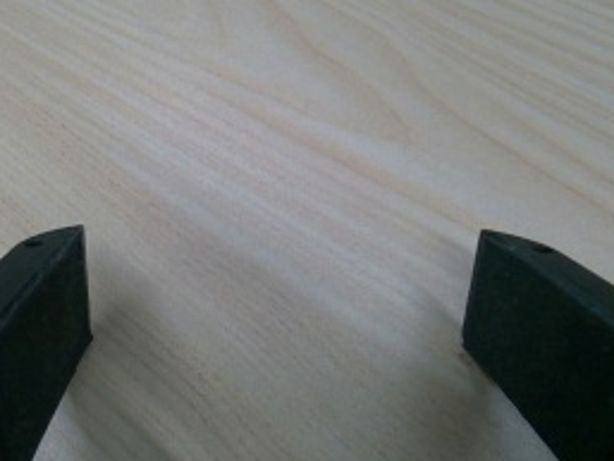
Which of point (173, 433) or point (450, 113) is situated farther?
point (450, 113)

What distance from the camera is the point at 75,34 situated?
0.14m

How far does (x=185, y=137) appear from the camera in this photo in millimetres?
124

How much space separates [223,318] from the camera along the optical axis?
4.06 inches

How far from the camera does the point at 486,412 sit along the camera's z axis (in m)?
0.10

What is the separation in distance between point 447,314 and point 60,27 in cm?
12.6

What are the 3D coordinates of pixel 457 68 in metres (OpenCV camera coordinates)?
(0.040, -0.044, 0.146)

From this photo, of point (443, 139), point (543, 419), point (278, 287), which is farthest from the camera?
point (443, 139)

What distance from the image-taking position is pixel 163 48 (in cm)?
13.8

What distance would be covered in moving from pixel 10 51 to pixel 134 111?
4.3 cm

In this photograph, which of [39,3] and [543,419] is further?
[39,3]

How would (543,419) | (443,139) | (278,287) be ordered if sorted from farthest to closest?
(443,139) > (278,287) > (543,419)

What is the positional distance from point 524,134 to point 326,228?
58 mm

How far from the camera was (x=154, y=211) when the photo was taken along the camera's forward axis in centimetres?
11.3

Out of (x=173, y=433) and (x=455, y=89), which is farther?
(x=455, y=89)

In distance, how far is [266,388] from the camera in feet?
0.32

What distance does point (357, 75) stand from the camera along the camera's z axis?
14.1 cm

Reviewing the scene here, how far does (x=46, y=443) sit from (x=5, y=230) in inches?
1.83

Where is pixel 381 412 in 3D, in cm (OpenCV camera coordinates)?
(1.3, 3.3, 9.9)

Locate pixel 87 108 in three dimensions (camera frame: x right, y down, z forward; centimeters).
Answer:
(-5.6, -3.1, 12.5)

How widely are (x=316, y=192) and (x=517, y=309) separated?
2.03 inches

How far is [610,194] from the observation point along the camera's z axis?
0.13 meters

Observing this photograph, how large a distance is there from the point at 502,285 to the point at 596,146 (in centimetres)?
7.2
